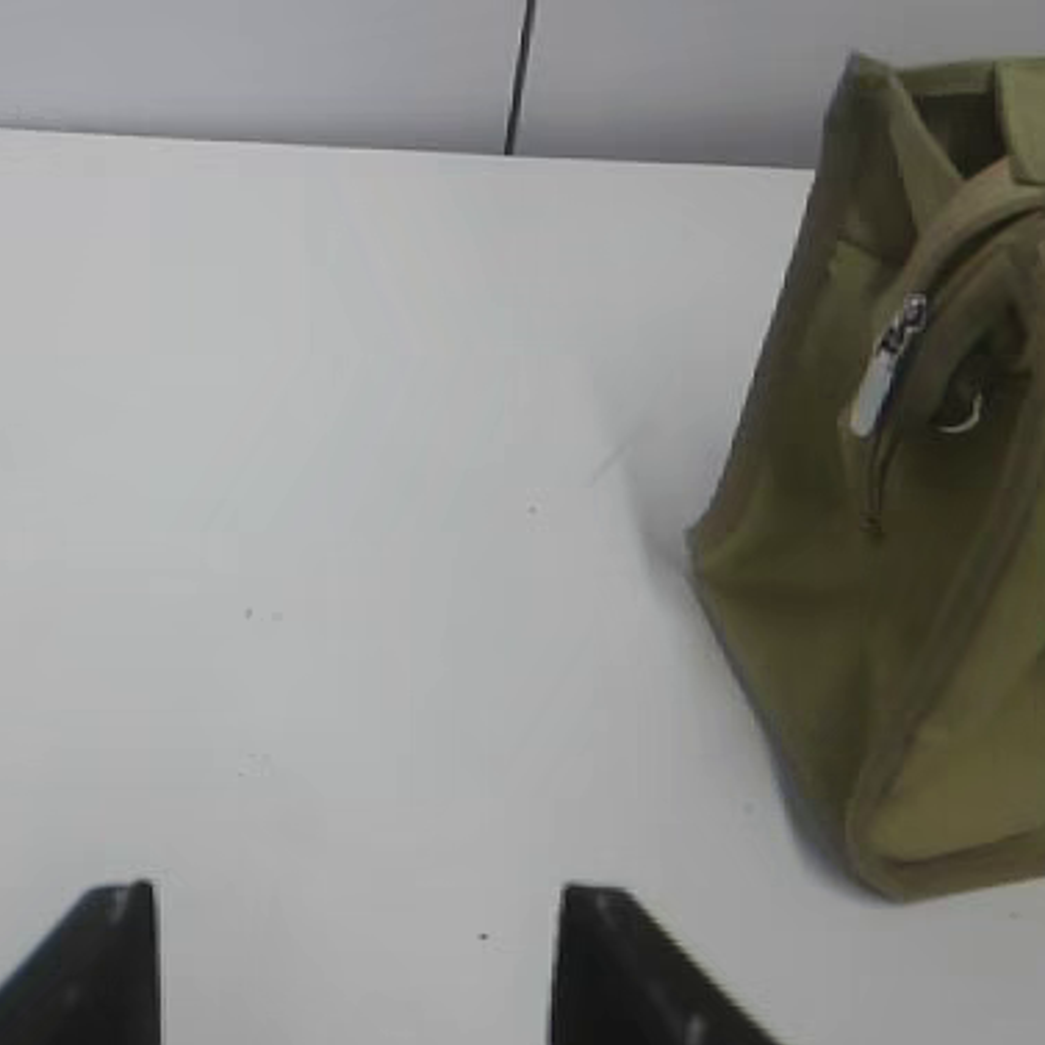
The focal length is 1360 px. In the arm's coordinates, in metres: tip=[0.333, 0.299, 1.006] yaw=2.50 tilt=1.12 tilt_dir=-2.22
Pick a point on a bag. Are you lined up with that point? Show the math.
Bag: at (996, 583)
Going straight down, the gripper lands: below the image
Error right in the image ≈ 0.164 m
Error up in the image ≈ 0.178 m
Image right, in the arm's axes = (cos(yaw), sin(yaw)) = (cos(2.50), sin(2.50)) = (-0.801, 0.598)
Image up, in the arm's axes = (-sin(yaw), cos(yaw)) = (-0.598, -0.801)
Move = error right × image right + error up × image up = 0.164 × (-0.801, 0.598) + 0.178 × (-0.598, -0.801) = (-0.238, -0.045) m
Target = tip + move = (0.333, 0.299) + (-0.238, -0.045) = (0.095, 0.254) m
Distance to move = √((-0.238)² + (-0.045)²) = 0.242 m
Lined up (within 0.02 m)? 0.242 ≥ 0.02, so no
